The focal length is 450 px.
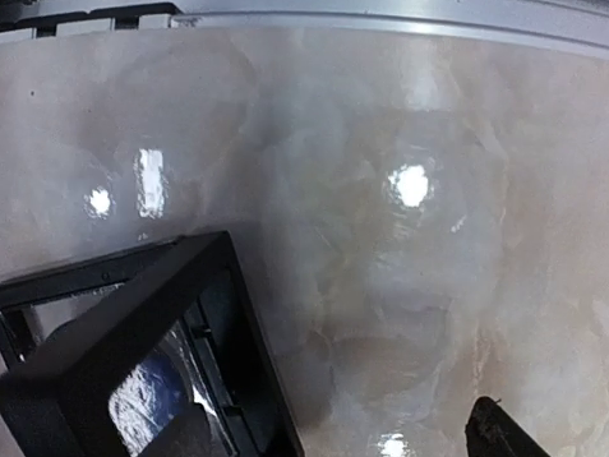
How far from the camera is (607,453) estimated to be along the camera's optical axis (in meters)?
0.126

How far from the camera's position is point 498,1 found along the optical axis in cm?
14.1

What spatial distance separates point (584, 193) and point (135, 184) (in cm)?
11.9

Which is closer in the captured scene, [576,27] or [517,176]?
[517,176]

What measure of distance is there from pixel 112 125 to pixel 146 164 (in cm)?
1.4

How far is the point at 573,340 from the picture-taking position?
0.379ft

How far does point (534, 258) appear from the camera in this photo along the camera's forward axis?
0.111 metres

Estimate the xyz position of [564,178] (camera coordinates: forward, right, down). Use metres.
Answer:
(0.106, 0.069, -0.013)

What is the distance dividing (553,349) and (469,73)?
83 mm

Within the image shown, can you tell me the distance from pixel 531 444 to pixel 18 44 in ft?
0.511

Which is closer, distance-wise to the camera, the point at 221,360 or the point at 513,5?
the point at 221,360

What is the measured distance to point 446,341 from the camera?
11.6 cm

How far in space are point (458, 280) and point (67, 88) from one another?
115mm

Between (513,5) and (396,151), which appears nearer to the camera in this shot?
(396,151)

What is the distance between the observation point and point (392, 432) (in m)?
0.122

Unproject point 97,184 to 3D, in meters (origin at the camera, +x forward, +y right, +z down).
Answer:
(0.109, -0.054, -0.011)

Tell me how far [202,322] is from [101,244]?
0.036m

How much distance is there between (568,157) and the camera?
0.344 feet

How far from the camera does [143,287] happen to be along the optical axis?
0.072 meters

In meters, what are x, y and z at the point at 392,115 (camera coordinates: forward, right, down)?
(0.104, 0.021, -0.027)

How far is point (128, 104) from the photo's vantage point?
105 mm
